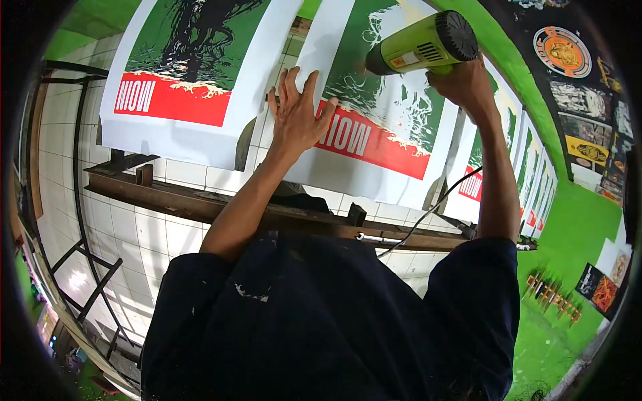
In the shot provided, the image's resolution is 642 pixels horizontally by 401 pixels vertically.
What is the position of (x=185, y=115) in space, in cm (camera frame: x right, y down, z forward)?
(-27.8, -16.4, 31.4)

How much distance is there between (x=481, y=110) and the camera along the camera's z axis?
0.192m

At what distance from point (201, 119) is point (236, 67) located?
0.123 meters

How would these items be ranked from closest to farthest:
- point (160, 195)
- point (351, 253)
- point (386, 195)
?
point (351, 253) < point (160, 195) < point (386, 195)

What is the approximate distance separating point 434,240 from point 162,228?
1.552 metres

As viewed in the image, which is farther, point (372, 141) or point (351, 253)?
point (372, 141)

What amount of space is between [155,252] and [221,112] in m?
1.456

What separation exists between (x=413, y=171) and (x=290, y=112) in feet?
1.122

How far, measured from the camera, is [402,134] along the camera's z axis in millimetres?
450

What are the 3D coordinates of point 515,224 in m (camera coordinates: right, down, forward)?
(0.276, 0.038, 0.202)

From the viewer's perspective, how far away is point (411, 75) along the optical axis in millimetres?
408

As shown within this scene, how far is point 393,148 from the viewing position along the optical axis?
45.6 centimetres

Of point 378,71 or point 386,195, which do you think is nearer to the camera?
point 378,71

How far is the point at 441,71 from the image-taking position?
21.9cm

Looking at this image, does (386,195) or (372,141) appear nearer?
(372,141)

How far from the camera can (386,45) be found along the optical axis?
24.2 centimetres

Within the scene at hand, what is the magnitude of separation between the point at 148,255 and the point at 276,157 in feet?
5.212

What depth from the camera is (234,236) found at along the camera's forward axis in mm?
274

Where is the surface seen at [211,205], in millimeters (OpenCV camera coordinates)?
(-228, 15, 363)

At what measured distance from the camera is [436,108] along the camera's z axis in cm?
45.1

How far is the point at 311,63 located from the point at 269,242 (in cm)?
34.7

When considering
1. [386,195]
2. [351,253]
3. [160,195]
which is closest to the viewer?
[351,253]

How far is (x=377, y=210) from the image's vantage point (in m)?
1.460
